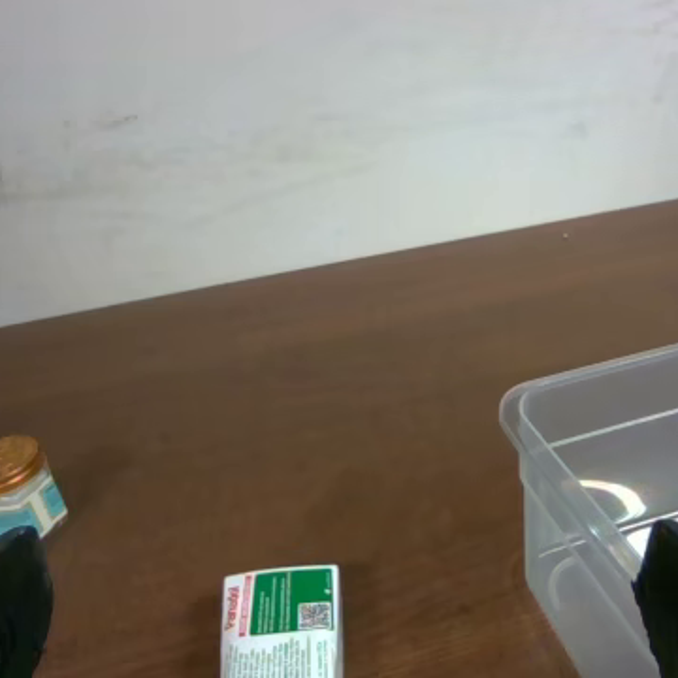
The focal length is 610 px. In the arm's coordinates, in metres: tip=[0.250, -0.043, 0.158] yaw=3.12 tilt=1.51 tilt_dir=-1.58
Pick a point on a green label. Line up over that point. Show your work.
Green label: at (292, 592)
Spot straight below the gripper: below the picture
Offset right in the picture ≈ -0.039 m
Offset up in the picture ≈ 0.107 m
Picture right, in the arm's axes = (cos(yaw), sin(yaw)) = (cos(3.12), sin(3.12)) = (-1.000, 0.022)
Picture up, in the arm's axes = (-sin(yaw), cos(yaw)) = (-0.022, -1.000)
Move = offset right × picture right + offset up × picture up = -0.039 × (-1.000, 0.022) + 0.107 × (-0.022, -1.000) = (0.037, -0.108) m
Target = tip + move = (0.250, -0.043) + (0.037, -0.108) = (0.287, -0.151) m
Length of the move = √(0.037² + (-0.108)²) = 0.114 m
Lined up already (within 0.02 m)? 0.114 ≥ 0.02, so no
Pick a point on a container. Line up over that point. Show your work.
Container: at (6, 471)
Spot straight below the gripper: below the picture
Offset right in the picture ≈ -0.193 m
Offset up in the picture ≈ 0.174 m
Picture right, in the arm's axes = (cos(yaw), sin(yaw)) = (cos(3.12), sin(3.12)) = (-1.000, 0.022)
Picture up, in the arm's axes = (-sin(yaw), cos(yaw)) = (-0.022, -1.000)
Move = offset right × picture right + offset up × picture up = -0.193 × (-1.000, 0.022) + 0.174 × (-0.022, -1.000) = (0.189, -0.178) m
Target = tip + move = (0.250, -0.043) + (0.189, -0.178) = (0.439, -0.221) m
Length of the move = √(0.189² + (-0.178)²) = 0.260 m
Lined up already (within 0.02 m)? 0.260 ≥ 0.02, so no
